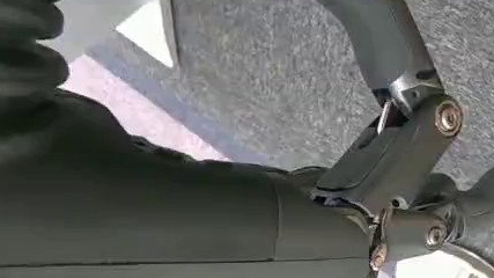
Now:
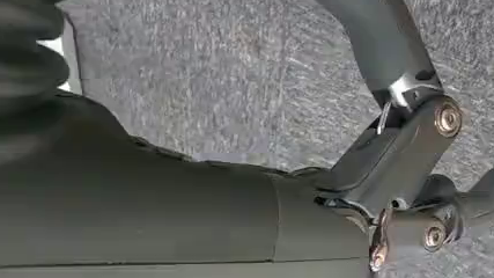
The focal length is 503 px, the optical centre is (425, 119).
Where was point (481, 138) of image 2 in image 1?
out of view
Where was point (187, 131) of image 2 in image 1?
[269, 71]
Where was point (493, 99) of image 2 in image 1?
out of view
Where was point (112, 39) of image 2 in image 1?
out of view
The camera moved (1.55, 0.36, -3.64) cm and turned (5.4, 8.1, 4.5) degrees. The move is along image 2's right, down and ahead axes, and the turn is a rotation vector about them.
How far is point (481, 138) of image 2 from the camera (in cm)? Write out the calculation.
Same point in image 1: out of view, so can't triangulate
Depth by eye ≈ 77.0 cm
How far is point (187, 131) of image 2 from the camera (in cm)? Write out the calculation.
Same point in image 1: (269, 71)
Lens distortion: small
With the camera's turn undone = (269, 71) rotated by (-5.4, -8.1, -4.5) degrees = (186, 133)
Shift in y = 133 − 131 = 2 px, too small to triangulate
Depth by eye ≈ 106.0 cm
